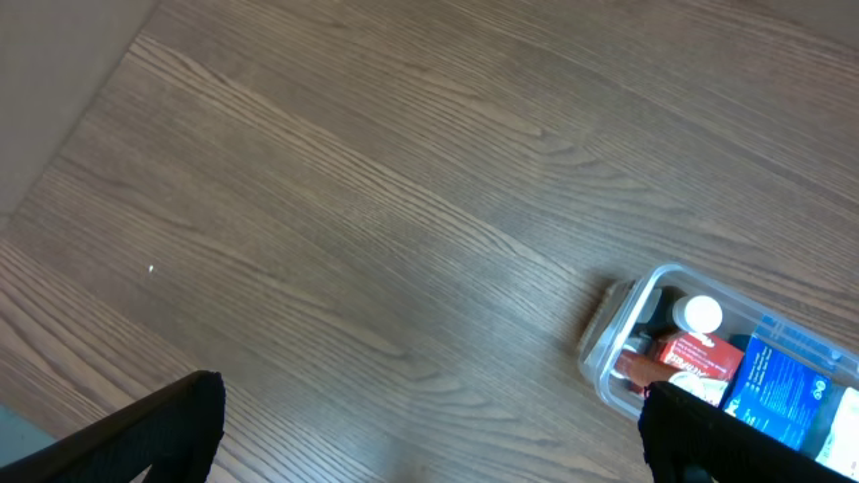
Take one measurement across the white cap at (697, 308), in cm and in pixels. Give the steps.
True size ≈ 2.9 cm
Edge pixels: (697, 295), (697, 332)
Size in pixels = 332 − 295 = 37 px
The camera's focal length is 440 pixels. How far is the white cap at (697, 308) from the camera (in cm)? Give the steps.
Distance = focal length × true size / size in pixels = 440 × 2.9 / 37 = 34.5 cm
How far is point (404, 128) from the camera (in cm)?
48.4
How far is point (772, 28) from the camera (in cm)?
48.8
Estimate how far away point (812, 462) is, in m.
0.061
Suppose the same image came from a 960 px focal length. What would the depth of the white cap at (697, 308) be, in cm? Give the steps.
Distance = focal length × true size / size in pixels = 960 × 2.9 / 37 = 75.2 cm
